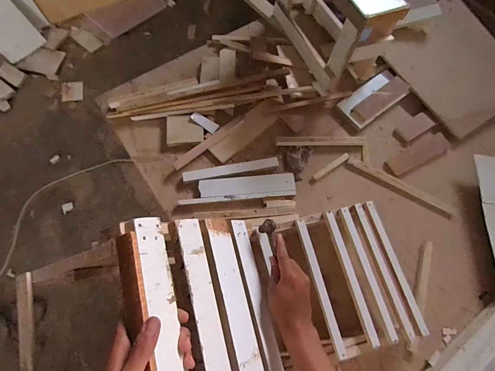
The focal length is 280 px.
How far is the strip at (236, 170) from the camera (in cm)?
71.6
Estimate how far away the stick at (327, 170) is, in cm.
75.0
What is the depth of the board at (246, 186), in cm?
71.8
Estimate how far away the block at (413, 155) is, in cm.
77.5
